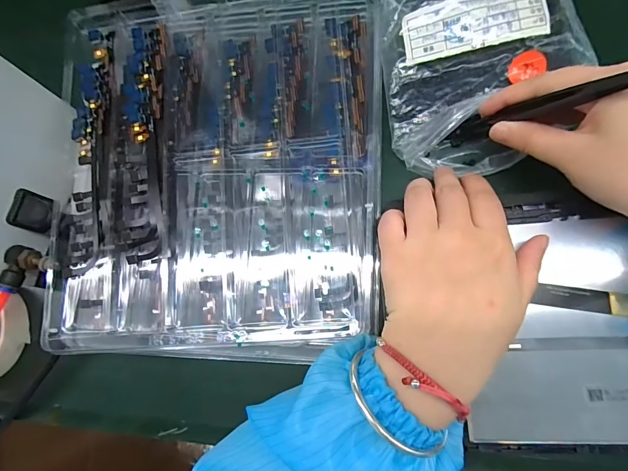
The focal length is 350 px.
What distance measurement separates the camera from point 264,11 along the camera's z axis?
0.272 metres

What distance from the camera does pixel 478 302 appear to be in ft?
0.574

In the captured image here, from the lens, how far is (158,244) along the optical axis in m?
0.241

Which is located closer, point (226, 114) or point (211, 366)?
point (226, 114)

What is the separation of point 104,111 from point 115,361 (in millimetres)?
200

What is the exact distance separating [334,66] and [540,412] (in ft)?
0.861

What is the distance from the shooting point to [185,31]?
282mm

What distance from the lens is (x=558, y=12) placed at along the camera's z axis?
255 millimetres

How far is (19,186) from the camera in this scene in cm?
26.0

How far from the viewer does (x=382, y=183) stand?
0.878ft

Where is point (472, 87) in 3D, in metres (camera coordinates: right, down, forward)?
(0.116, -0.107, 0.266)

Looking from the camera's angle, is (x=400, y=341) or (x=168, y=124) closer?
(x=400, y=341)

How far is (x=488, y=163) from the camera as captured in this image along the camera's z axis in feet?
0.847

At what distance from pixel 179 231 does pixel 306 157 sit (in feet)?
0.337

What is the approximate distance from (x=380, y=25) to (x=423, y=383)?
0.251m

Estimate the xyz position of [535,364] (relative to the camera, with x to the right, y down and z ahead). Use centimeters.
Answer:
(13.3, 7.8, 20.6)

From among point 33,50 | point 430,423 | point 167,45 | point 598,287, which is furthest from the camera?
point 33,50

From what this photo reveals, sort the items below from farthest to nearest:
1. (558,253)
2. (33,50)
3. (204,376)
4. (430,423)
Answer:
(33,50) → (204,376) → (558,253) → (430,423)

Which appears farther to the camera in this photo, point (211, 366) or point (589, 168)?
point (211, 366)

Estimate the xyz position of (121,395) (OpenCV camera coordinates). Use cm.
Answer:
(-16.6, 13.9, 28.8)

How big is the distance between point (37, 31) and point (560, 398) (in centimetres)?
62.9

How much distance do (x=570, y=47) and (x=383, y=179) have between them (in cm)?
15.4

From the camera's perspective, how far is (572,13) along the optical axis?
0.845 feet
